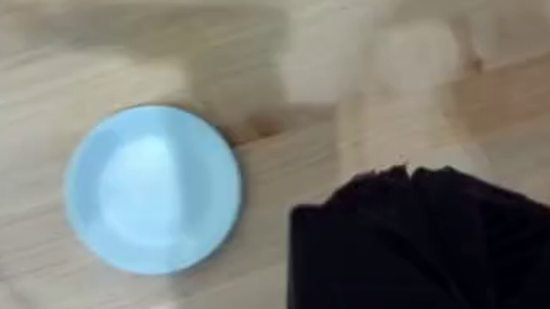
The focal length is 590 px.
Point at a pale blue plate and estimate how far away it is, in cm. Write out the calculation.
Position in the image: (152, 188)
Edges: (65, 190), (243, 190)
Size in the image = 243 − 65 = 178 px
True size ≈ 11.8 cm
Distance from the camera = focal length × true size / size in the image = 590 × 11.8 / 178 = 39.1 cm
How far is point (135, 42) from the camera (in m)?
0.40
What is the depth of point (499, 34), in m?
0.45
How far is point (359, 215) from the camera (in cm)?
16.6
